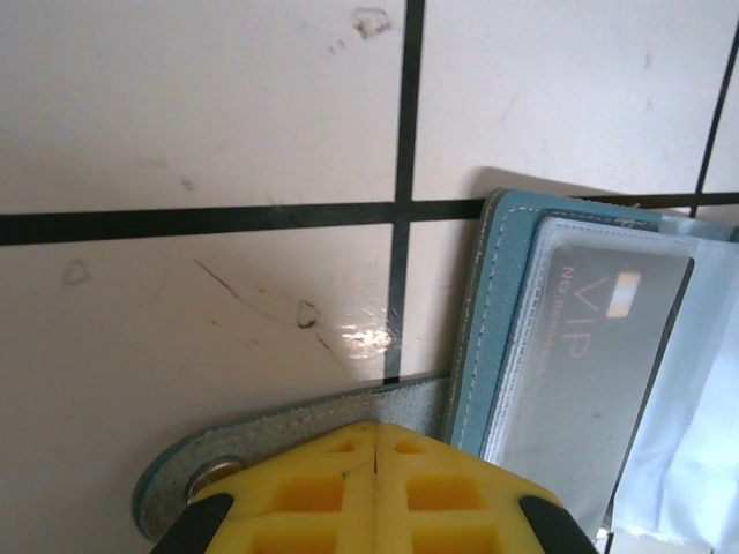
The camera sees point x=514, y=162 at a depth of 93 mm.
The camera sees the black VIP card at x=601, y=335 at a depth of 105 mm.
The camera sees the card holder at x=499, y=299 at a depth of 89 mm.
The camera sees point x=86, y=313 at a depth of 63 mm.
